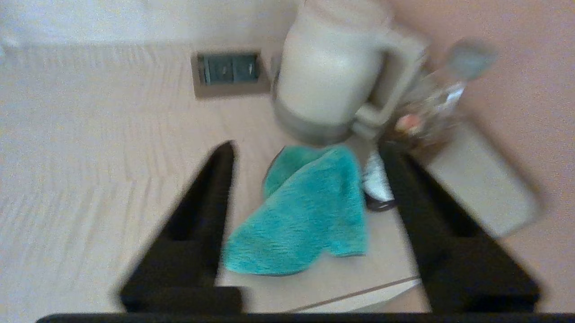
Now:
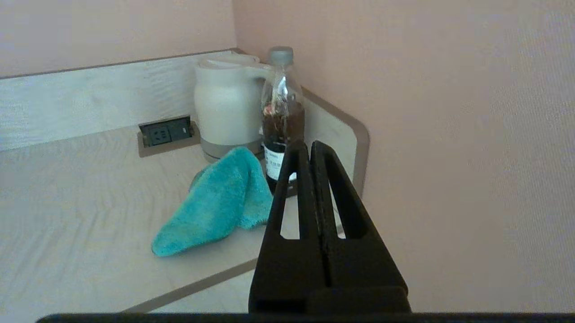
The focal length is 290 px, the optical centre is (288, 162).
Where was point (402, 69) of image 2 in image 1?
out of view
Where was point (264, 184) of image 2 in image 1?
[360, 199]
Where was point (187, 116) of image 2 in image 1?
[258, 51]
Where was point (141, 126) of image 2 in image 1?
[201, 55]
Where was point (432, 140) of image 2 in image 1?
out of view
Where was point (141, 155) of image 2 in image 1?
[197, 95]
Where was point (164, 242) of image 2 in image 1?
[236, 257]
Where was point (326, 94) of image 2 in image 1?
[490, 116]
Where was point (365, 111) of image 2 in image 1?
[561, 183]
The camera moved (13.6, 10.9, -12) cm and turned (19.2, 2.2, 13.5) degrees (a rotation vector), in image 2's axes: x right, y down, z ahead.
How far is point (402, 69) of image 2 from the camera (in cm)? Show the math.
Match in image 1: out of view, so can't triangulate
Estimated depth ≈ 29.6 cm
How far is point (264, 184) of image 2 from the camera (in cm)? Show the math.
Match in image 1: (360, 199)
Lens distortion: small
Corrected for the turn = (360, 199) rotated by (-19.2, -2.2, -13.5) degrees = (374, 285)
Parallax in x = 374 - 264 = 110 px
Pixels from centre = 374 - 288 = 86 px
Depth = (focal length * move right - pixels from centre * move ahead) / parallax = (290 * 13.6 - 86 * (-12)) / 110 = (3944 - (-1032)) / 110 = 4976 / 110 = 45.2 cm
